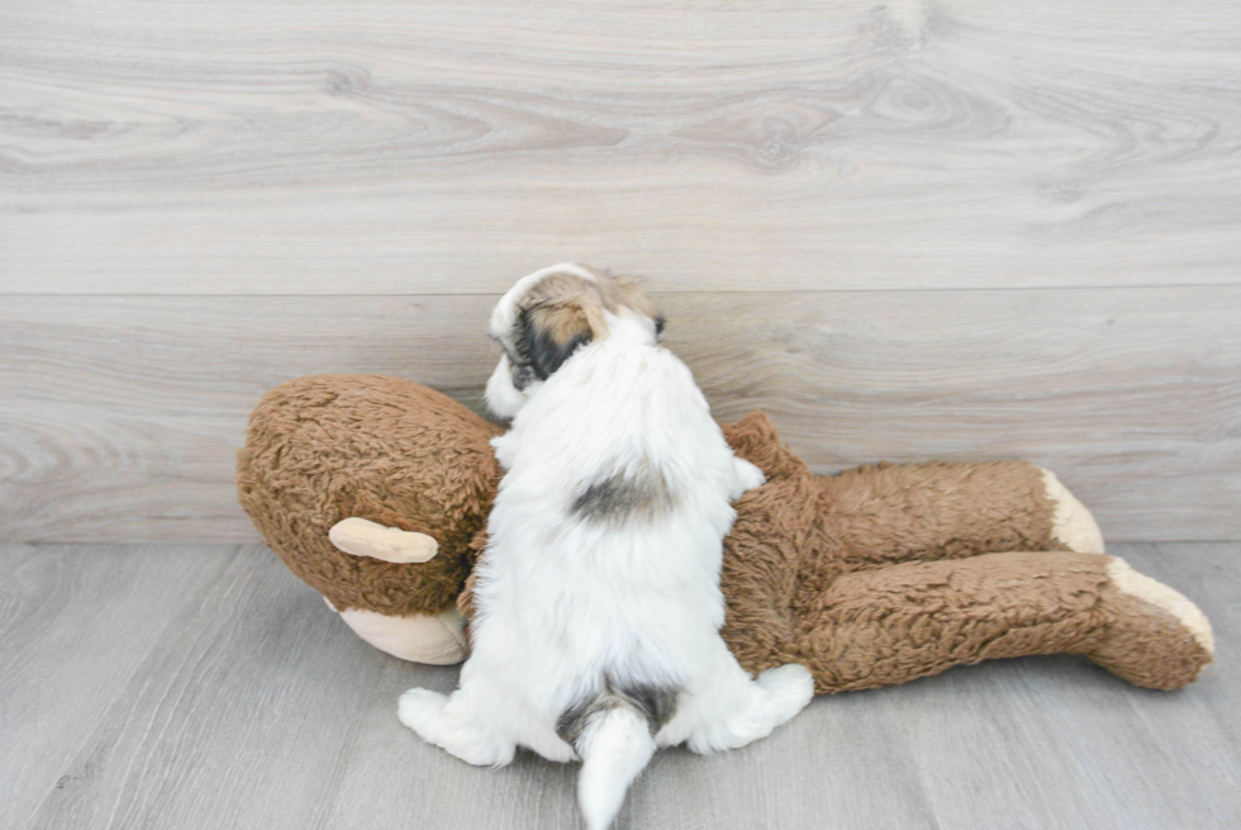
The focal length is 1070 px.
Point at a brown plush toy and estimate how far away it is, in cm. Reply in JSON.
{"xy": [784, 550], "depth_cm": 56.6}
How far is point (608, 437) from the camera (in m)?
0.497
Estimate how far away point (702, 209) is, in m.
0.601
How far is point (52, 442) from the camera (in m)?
0.677
